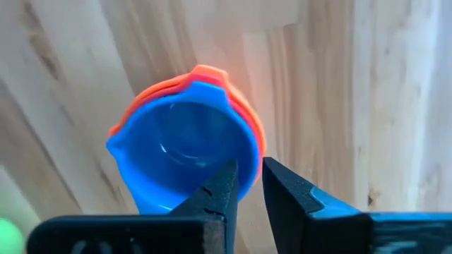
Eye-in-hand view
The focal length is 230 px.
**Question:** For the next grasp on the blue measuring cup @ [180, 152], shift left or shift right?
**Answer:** left

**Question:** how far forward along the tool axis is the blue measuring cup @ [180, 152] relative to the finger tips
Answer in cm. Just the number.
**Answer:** 5

